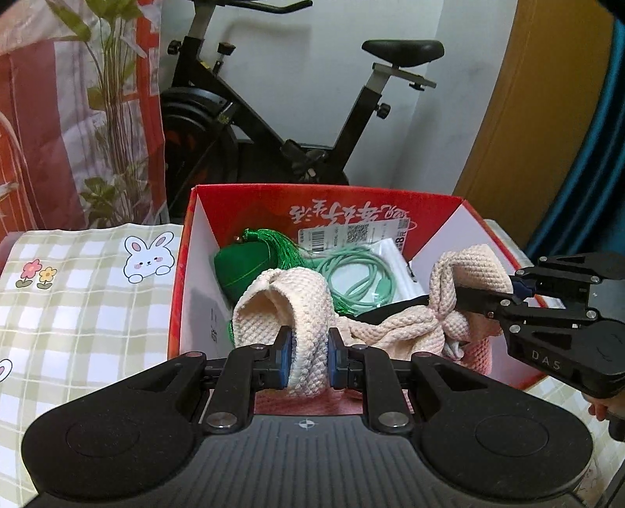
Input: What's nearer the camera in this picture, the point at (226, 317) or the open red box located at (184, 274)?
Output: The open red box located at (184, 274)
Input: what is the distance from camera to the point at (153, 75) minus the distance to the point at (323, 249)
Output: Approximately 27.9 cm
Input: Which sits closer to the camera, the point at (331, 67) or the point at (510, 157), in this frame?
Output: The point at (510, 157)
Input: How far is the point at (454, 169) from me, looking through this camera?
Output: Approximately 73.8 cm
